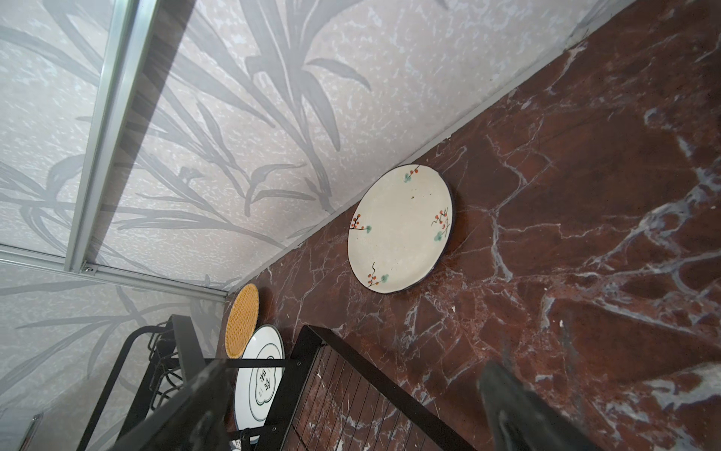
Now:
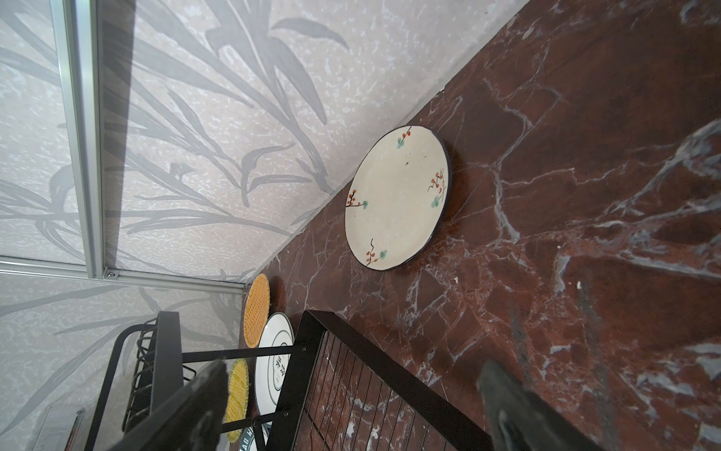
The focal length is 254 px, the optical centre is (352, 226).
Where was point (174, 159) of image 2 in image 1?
[185, 164]
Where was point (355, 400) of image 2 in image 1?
[346, 418]
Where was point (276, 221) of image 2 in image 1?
[273, 233]
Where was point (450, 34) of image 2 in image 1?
[459, 92]
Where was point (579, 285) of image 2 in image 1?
[561, 324]
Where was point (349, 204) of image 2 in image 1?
[353, 227]
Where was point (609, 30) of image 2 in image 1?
[590, 117]
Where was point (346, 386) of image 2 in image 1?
[337, 403]
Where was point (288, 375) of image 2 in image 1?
[281, 388]
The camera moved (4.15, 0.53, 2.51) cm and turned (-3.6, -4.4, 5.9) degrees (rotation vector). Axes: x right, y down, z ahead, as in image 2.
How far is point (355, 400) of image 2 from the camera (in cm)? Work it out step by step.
In image 1: (346, 418)
Lens distortion: small, but non-square pixels can throw off triangulation
Depth by eye ≈ 35.9 cm
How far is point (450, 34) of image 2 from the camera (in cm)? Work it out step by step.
In image 1: (459, 92)
Lens distortion: small, but non-square pixels can throw off triangulation
Depth by eye ≈ 34.0 cm
